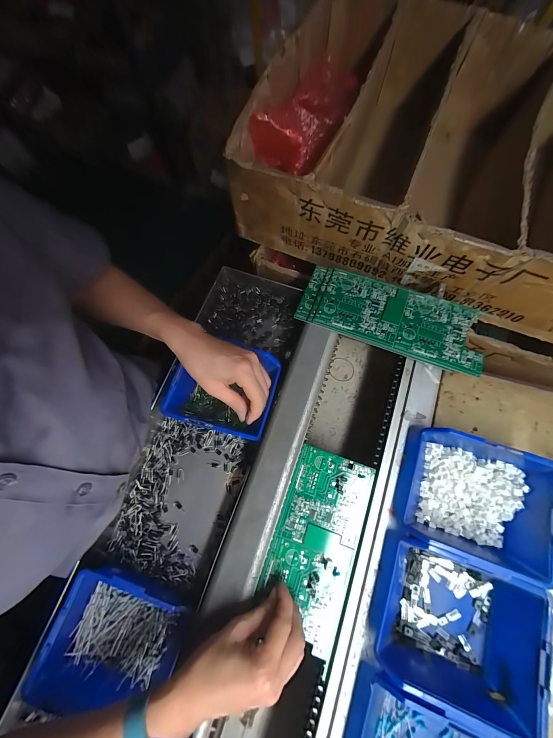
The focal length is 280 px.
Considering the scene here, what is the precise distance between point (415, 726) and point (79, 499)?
0.390m

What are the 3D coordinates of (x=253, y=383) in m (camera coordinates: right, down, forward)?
(-0.024, 0.016, 0.302)

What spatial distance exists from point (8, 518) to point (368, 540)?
0.333m

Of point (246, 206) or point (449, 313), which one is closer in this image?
point (449, 313)

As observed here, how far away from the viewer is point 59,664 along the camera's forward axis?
0.988ft

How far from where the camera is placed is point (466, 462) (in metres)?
0.328

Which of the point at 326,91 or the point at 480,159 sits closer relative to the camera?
the point at 326,91

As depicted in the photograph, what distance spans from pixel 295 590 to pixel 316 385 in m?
0.235

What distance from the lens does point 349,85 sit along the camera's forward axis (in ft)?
1.384

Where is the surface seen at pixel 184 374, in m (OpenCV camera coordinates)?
(-0.130, 0.008, 0.399)

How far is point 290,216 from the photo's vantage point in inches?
16.05

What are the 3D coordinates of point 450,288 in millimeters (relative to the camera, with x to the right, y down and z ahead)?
(254, -118, 414)

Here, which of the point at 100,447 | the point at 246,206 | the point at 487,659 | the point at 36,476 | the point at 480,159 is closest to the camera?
the point at 36,476

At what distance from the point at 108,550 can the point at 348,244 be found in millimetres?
532

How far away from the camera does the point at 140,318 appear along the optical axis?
33.6 centimetres

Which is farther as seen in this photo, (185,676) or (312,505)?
(312,505)

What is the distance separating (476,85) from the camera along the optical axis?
1.544 feet

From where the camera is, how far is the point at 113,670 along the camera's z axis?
12.37 inches

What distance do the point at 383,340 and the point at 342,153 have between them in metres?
0.277

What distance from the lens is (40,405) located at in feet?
0.683

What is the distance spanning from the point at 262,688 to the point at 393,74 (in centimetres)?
88.8

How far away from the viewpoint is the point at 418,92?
483 mm

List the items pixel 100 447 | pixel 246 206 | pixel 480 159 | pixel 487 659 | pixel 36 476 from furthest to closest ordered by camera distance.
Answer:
1. pixel 480 159
2. pixel 246 206
3. pixel 487 659
4. pixel 100 447
5. pixel 36 476
